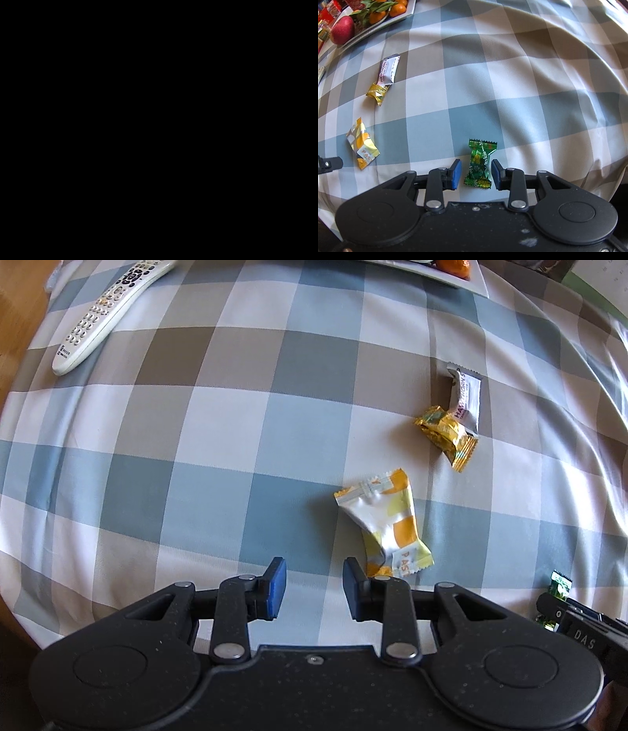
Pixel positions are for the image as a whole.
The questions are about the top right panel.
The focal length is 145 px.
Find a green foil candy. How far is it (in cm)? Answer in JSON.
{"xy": [479, 164], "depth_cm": 16.1}
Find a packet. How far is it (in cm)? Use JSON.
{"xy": [362, 142], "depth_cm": 16.6}
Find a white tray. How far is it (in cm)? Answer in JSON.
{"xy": [382, 23], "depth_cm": 20.9}
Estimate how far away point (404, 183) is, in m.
0.070
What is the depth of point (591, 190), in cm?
17.2
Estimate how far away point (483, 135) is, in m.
0.180
